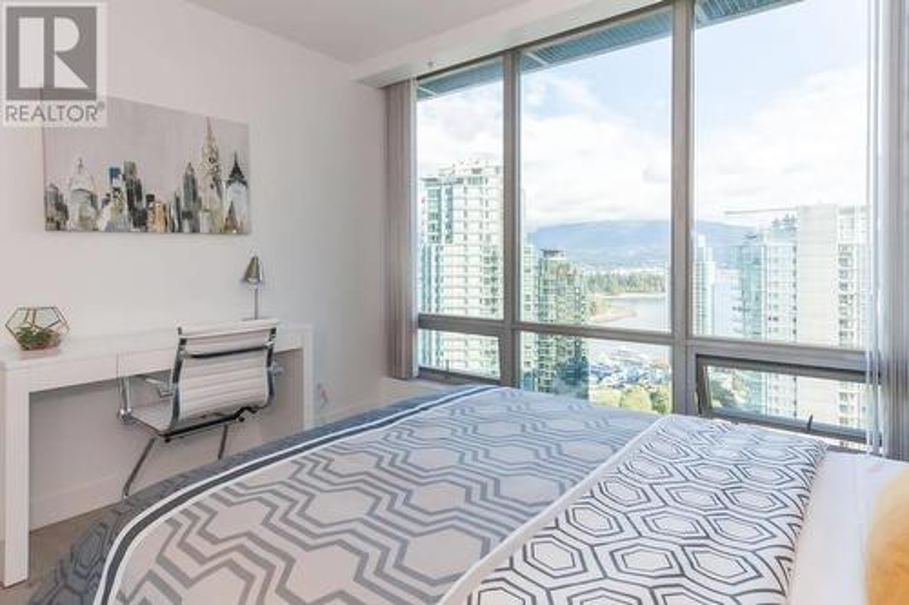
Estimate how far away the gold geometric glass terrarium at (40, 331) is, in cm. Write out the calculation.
Edge pixels: (5, 327), (68, 327)
Actual span ≈ 27.4 cm
Span in the image = 68 - 5 = 63 px
Focal length ≈ 530 px
Depth = focal length · actual span / span in the image = 530 · 27.4 / 63 = 230.5 cm
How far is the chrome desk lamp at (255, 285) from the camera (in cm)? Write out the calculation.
Edge pixels: (250, 257), (257, 319)
Actual span ≈ 36.5 cm
Span in the image = √((257 - 250)² + (319 - 257)²) = 62 px
Depth = focal length · actual span / span in the image = 530 · 36.5 / 62 = 312.0 cm
